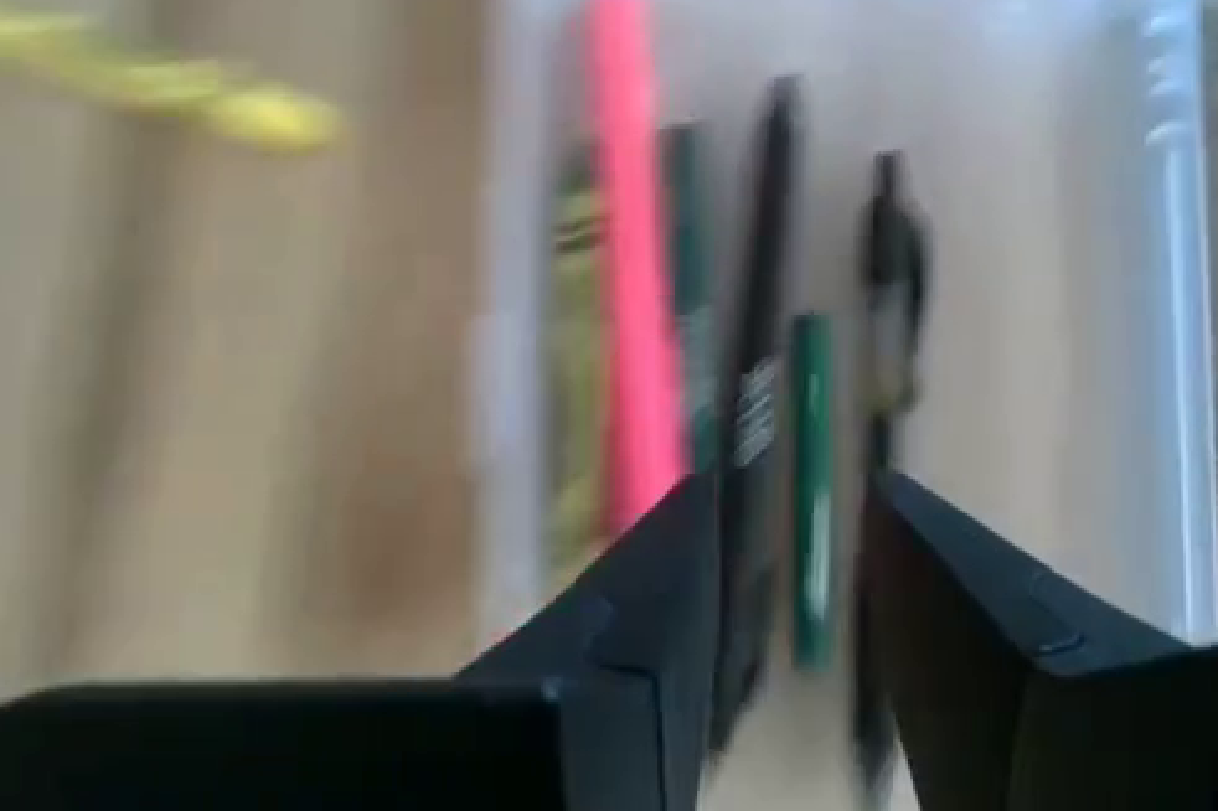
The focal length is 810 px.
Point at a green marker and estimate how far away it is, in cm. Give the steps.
Position in the image: (812, 338)
Edge pixels: (812, 316), (812, 670)
Size in pixels = 670 - 316 = 354 px
Actual size ~ 7.2 cm
Depth = focal length * actual size / size in pixels = 810 * 7.2 / 354 = 16.5 cm
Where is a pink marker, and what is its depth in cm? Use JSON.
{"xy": [648, 465], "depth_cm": 15.5}
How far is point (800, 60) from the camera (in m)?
0.178
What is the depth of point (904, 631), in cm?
8.4
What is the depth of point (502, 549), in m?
0.162
